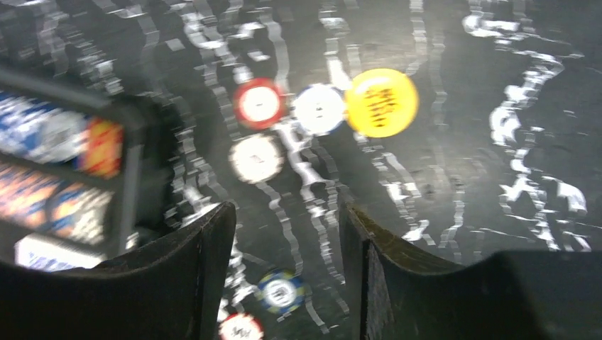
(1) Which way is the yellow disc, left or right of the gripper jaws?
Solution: right
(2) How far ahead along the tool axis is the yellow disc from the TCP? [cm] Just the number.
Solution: 10.7
